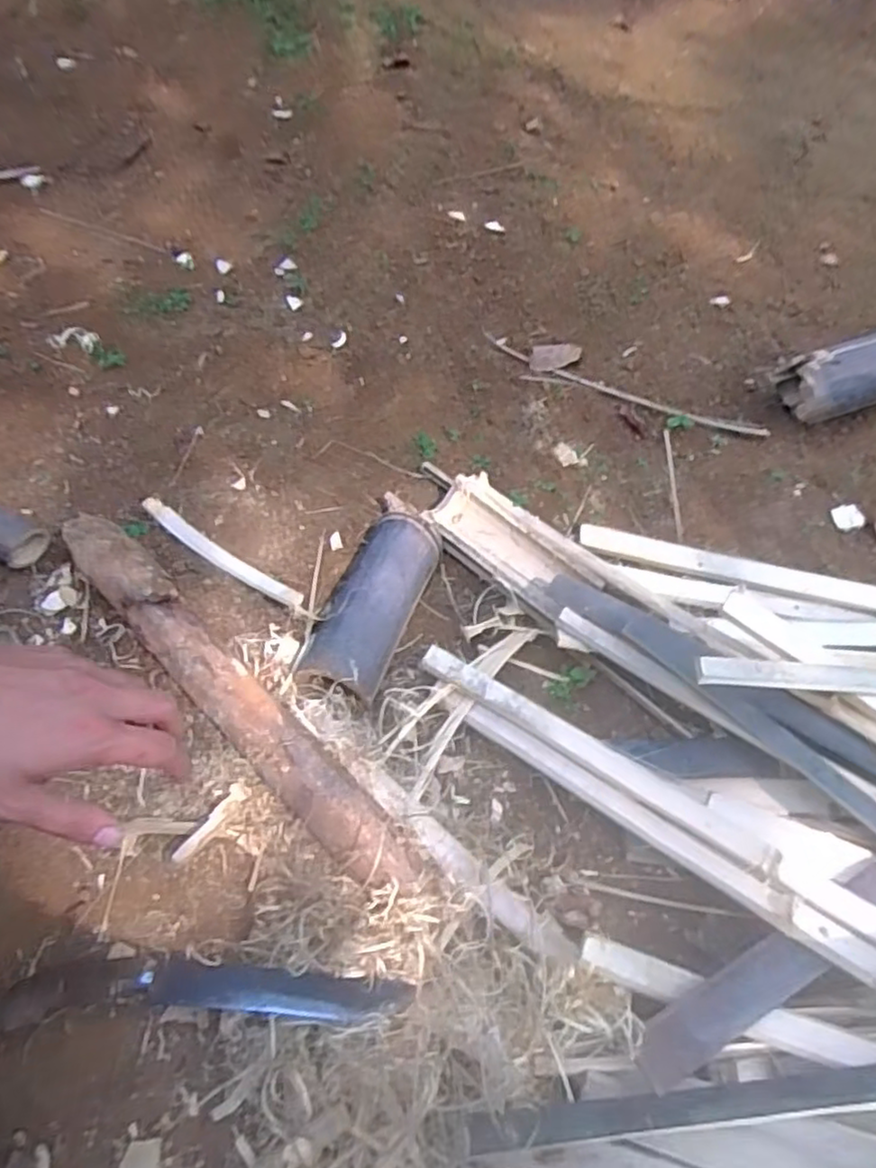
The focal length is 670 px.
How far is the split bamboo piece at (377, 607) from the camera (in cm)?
80.7
